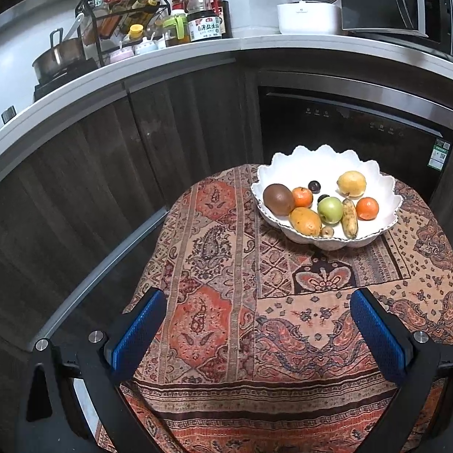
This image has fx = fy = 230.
### From where this photo was taken, how far away is the patterned cloth?
It's roughly 31.3 cm from the lens.

### What would you say the width of the green apple is?
Around 4.5 cm, I'd say.

### Which is nearer in depth, the mango or the dark plum?
the mango

